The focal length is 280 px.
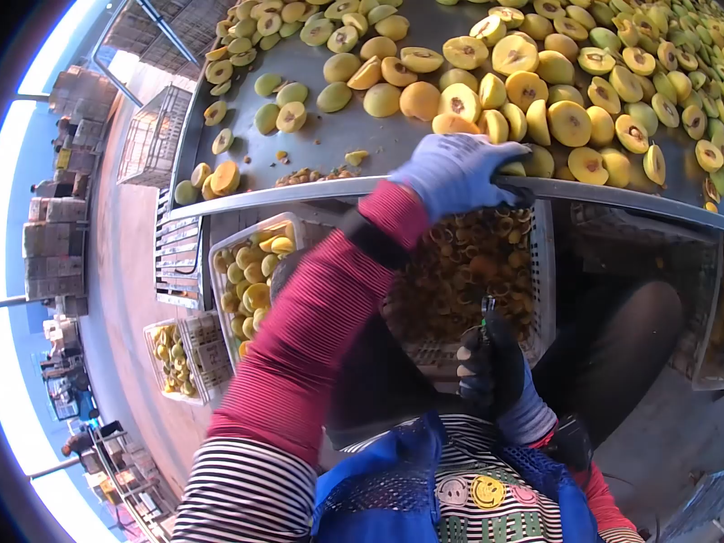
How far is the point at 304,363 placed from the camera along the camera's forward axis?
0.225 metres

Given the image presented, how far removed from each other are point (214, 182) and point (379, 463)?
1.726 feet

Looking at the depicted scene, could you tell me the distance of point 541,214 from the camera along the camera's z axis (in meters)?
0.408

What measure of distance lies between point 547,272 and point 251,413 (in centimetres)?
47.6

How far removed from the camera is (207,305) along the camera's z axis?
93.9 centimetres

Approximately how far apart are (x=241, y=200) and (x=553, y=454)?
0.562 metres

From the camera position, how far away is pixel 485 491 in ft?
0.583

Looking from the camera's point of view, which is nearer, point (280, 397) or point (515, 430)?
point (280, 397)

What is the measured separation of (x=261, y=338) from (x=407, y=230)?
0.513 ft

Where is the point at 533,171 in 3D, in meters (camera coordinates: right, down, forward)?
(0.197, -0.120, 0.266)

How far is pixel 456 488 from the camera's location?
184 mm

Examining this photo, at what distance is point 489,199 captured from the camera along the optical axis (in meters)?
0.245

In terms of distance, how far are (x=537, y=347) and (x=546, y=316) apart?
0.334 feet

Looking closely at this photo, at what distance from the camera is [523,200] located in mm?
245

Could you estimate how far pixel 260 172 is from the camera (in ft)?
1.539

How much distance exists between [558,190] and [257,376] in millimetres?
348

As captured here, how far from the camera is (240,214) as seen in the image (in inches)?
40.99

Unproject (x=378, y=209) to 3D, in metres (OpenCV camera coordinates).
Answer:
(0.013, -0.051, 0.225)

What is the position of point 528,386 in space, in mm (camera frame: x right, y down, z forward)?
(182, 130, 250)
